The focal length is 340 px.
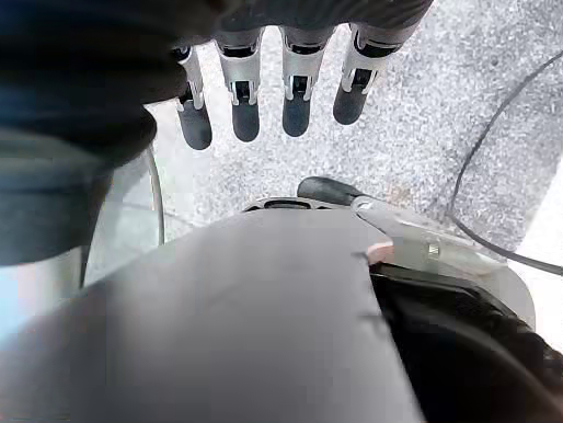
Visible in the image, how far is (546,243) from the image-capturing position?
2.107ft

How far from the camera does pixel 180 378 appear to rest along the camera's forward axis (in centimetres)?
6.6

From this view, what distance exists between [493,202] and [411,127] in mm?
194

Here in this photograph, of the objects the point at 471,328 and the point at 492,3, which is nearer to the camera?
the point at 471,328

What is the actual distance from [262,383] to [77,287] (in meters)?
0.038

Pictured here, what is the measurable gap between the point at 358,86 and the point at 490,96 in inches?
23.55

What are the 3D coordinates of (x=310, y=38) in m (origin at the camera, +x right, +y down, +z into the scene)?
(0.009, -0.056, 0.114)

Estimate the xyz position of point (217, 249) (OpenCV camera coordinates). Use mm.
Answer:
(-21, 12, 113)

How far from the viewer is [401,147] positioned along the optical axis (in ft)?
2.131

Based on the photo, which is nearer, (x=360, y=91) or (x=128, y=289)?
(x=128, y=289)

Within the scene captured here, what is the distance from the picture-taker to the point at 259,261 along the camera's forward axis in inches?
4.05

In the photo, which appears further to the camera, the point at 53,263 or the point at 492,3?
the point at 492,3

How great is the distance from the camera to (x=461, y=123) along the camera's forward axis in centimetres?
63.4

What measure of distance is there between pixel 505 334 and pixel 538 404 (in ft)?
0.042

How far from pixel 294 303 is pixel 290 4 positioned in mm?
60

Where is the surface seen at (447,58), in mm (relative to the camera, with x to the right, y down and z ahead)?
(292, -270, 632)

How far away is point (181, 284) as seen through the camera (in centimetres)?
9.2

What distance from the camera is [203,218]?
0.695 meters

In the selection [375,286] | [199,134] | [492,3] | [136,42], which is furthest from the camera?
[492,3]

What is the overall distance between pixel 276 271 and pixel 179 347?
1.04 inches

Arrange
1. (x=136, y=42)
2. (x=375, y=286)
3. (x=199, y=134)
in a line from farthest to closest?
(x=199, y=134) → (x=375, y=286) → (x=136, y=42)

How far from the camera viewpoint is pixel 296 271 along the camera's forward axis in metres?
0.079

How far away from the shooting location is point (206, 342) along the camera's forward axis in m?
0.075
